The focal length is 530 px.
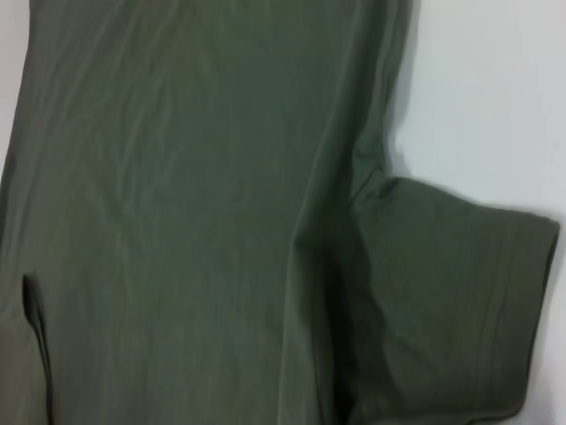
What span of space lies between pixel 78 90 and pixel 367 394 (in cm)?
44.5

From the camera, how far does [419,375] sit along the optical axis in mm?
241

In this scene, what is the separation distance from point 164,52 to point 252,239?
0.717 ft

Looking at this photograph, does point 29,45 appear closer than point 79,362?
No

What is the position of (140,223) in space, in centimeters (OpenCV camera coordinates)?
(-11.5, 0.7, 41.6)

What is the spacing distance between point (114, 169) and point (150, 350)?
6.81 inches

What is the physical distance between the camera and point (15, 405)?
1.536 feet

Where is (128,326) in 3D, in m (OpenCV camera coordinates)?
(-0.116, 0.081, 0.392)

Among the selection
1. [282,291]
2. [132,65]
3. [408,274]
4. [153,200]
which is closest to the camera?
[408,274]

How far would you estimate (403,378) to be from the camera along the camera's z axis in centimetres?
24.6

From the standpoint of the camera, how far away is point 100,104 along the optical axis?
1.688 ft

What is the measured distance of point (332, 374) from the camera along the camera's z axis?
0.265 m

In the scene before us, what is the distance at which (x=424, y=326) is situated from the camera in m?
0.243

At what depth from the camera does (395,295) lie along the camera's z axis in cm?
25.7

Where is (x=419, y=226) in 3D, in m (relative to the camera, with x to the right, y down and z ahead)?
(0.063, 0.006, 0.257)

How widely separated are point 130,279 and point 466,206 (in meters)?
0.262

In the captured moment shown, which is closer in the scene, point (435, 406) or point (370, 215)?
point (435, 406)

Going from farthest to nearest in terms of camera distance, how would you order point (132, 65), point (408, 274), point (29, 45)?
point (29, 45), point (132, 65), point (408, 274)

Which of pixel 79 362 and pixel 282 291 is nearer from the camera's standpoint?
pixel 282 291

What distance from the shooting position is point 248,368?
1.005ft

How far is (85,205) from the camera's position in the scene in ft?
1.583

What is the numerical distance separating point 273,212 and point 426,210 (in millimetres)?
101

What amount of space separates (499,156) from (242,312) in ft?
0.550
